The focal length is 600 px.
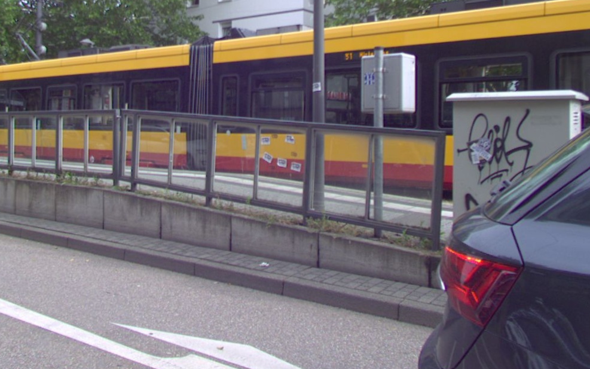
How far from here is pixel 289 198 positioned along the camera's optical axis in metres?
6.88

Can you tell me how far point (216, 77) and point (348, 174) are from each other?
3837 mm

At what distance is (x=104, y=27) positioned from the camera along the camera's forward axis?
38858 mm

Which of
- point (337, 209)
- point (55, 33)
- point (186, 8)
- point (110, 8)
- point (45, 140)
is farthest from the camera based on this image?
point (186, 8)

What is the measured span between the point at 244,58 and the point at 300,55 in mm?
1435

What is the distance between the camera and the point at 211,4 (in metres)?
43.0

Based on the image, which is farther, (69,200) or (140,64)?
(140,64)

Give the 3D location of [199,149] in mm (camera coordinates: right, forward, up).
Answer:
(-2252, 14086, 793)

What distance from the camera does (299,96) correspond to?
49.5 ft

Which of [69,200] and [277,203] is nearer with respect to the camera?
[277,203]

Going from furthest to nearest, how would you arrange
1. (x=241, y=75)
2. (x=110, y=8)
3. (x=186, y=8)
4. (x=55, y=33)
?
(x=186, y=8), (x=55, y=33), (x=110, y=8), (x=241, y=75)

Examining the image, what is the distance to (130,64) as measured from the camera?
15.1 meters

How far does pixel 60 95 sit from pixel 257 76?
35.9 feet

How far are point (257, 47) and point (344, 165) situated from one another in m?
3.21

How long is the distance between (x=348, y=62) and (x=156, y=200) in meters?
6.26

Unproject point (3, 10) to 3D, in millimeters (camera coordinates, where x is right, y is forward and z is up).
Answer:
(-16938, 32122, 9798)

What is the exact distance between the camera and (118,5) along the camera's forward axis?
108 feet

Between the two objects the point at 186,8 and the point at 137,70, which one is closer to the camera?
the point at 137,70

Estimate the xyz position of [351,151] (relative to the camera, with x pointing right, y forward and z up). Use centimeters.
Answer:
(107, 1180, 62)

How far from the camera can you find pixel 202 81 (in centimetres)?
1386

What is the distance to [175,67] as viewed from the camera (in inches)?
561

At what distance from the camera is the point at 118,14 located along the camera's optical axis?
33.5m

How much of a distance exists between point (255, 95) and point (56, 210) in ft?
21.3
